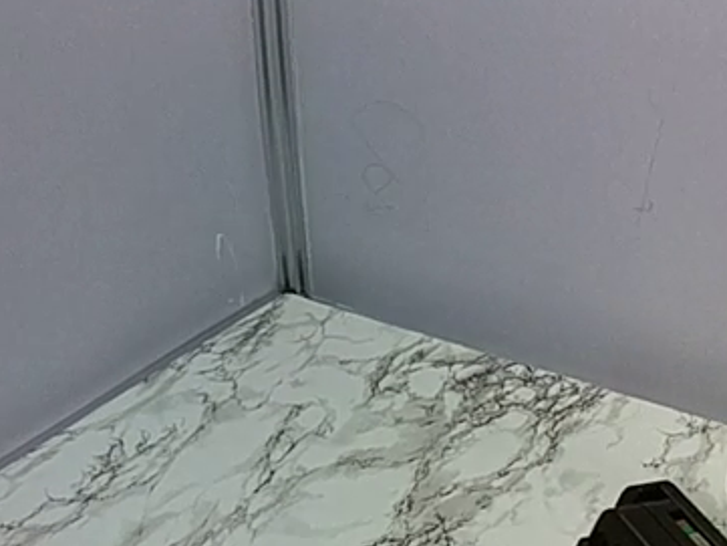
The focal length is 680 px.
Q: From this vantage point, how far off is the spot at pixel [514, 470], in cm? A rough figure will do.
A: 55 cm
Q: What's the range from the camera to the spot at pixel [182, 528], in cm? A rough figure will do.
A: 51 cm
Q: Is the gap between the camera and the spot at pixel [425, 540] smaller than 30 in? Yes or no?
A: yes
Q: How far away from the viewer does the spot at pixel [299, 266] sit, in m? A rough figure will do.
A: 0.92 m
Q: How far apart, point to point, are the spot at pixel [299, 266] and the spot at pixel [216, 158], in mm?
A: 205 mm
